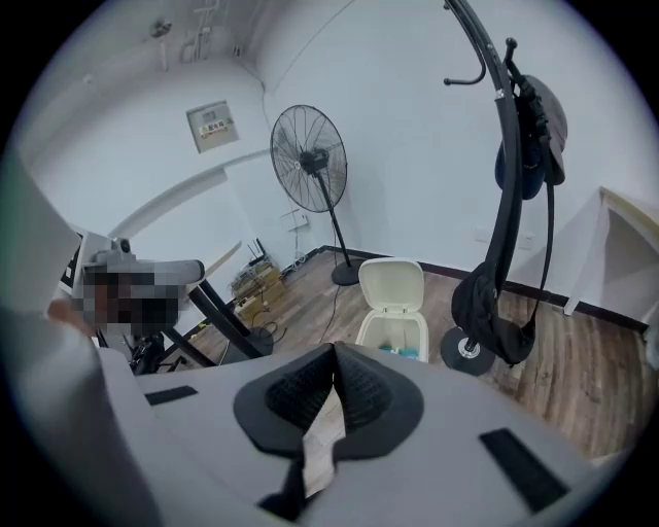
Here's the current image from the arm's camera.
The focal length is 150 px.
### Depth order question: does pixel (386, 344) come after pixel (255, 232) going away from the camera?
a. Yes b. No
b.

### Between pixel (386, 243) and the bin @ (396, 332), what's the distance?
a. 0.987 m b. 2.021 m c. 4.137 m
a.

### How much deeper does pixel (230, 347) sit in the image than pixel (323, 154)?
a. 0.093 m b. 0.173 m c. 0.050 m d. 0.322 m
b.

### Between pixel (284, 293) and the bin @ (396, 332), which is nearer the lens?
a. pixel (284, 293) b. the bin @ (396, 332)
b.

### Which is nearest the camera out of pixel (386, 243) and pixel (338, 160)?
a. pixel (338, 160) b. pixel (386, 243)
a.

